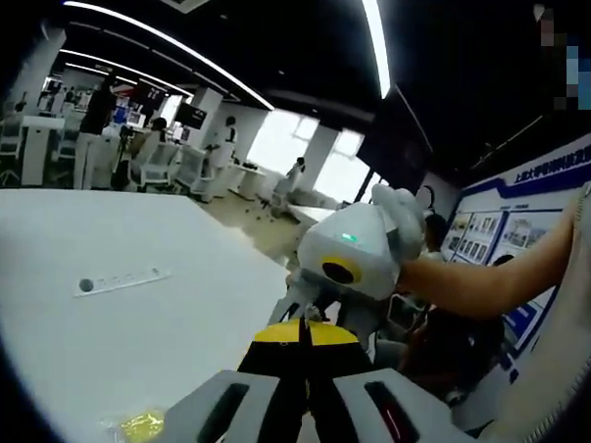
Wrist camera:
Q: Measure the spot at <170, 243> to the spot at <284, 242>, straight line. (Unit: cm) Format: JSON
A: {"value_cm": 292.9}
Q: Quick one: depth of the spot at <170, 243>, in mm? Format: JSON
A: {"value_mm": 611}
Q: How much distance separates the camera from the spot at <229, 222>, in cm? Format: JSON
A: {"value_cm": 324.5}
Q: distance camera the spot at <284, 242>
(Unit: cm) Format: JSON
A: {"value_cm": 351.6}
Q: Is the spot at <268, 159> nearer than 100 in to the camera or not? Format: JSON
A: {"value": false}
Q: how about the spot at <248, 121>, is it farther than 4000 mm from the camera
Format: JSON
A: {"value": true}
